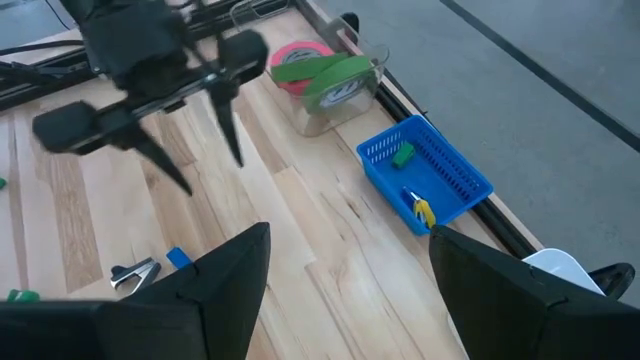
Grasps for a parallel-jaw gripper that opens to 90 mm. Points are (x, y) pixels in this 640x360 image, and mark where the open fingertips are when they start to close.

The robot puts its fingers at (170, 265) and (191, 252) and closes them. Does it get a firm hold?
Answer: Yes

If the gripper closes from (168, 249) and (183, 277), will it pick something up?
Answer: Yes

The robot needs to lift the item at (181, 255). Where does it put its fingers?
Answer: [[168, 269], [193, 249]]

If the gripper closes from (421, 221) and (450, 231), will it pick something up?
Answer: No

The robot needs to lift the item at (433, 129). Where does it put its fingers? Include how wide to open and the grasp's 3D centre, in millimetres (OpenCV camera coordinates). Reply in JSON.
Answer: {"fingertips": [[362, 196], [390, 175]], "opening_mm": 53, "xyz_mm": [79, 6, 460]}

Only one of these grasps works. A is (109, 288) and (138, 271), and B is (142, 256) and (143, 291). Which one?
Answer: B

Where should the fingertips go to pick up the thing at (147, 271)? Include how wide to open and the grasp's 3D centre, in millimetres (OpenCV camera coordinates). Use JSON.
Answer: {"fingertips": [[138, 294], [140, 255]], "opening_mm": 53, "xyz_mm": [-239, 123, 426]}

